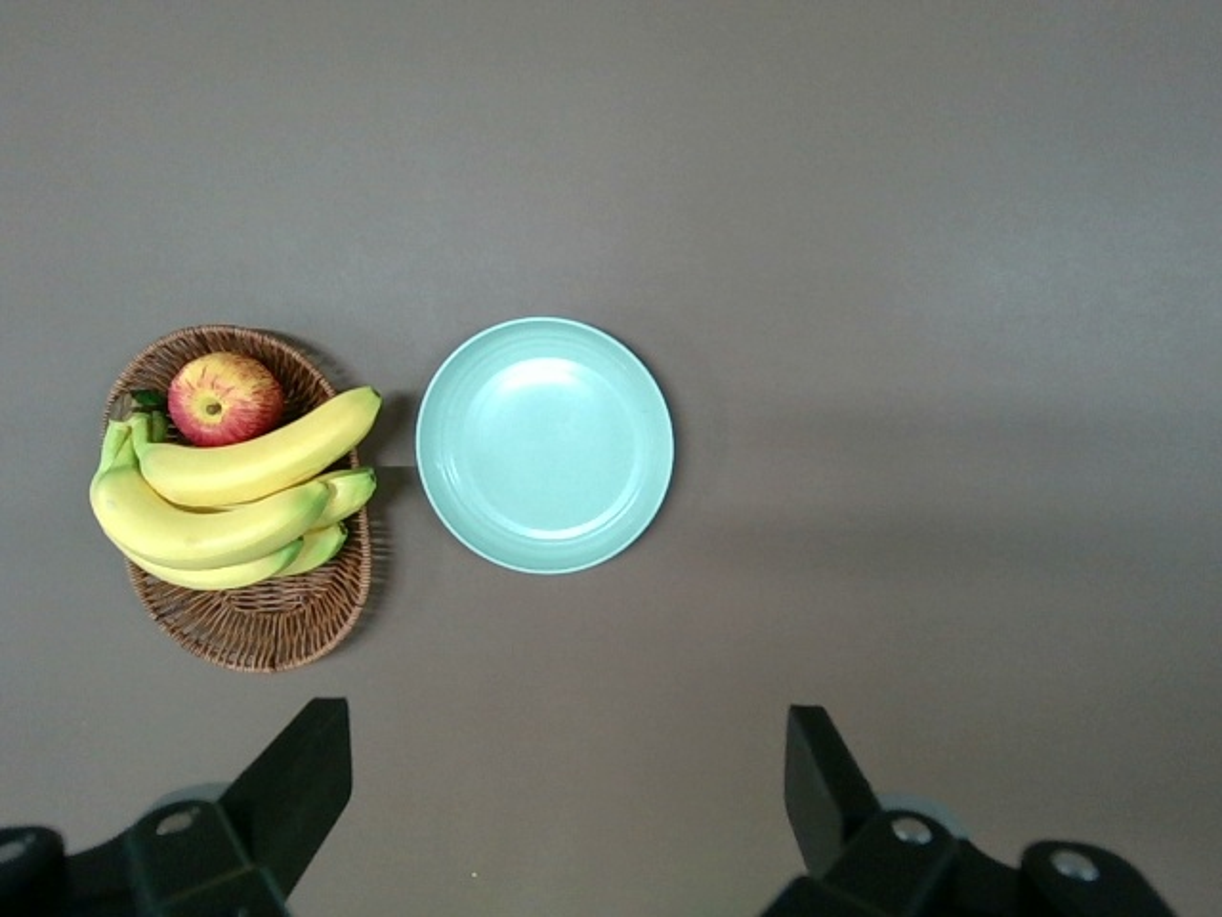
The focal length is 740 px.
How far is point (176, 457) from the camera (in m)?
0.523
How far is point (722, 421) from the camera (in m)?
0.580
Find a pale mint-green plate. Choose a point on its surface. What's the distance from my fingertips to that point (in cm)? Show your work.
Where the fingertips would meet: pixel (570, 746), depth ≈ 16.4 cm
Pale mint-green plate: pixel (545, 438), depth ≈ 58.4 cm
Forward = object depth - fingertip depth = 58.4 - 16.4 = 42.0 cm
Right of the fingertips ≈ -4.6 cm
Down from the fingertips ≈ -8.5 cm
Distance = √(forward² + right² + down²) = √(42.0² + (-4.6)² + (-8.5)²) = 43.1 cm
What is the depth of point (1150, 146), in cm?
53.2
